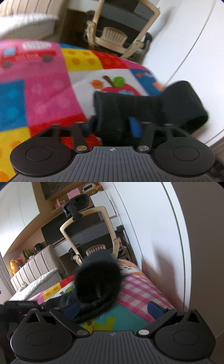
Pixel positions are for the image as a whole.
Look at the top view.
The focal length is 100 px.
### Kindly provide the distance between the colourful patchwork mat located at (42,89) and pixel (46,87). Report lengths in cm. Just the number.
1.1

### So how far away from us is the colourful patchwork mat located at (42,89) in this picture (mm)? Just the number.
158

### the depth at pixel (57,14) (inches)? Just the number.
30.4

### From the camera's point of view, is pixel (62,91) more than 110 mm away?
yes

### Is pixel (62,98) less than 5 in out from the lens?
no

